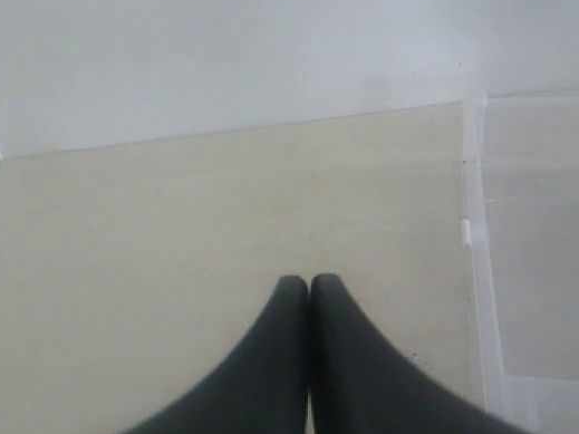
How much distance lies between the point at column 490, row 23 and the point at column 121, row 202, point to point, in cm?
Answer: 39.6 centimetres
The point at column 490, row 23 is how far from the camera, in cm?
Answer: 52.9 centimetres
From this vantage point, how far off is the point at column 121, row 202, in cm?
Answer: 52.1 centimetres
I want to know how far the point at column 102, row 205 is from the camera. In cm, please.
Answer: 52.2 centimetres
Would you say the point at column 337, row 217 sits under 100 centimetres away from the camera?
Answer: yes
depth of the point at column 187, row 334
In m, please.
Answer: 0.364 metres
